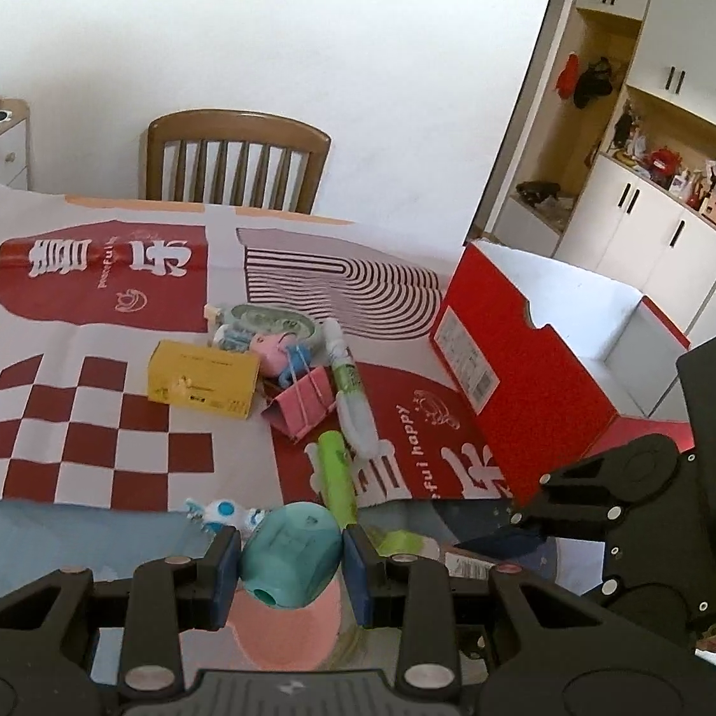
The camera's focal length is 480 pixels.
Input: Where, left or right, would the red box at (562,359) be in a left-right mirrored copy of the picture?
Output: left
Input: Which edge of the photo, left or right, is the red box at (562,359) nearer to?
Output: right
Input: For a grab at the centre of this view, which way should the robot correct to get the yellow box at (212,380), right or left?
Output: left
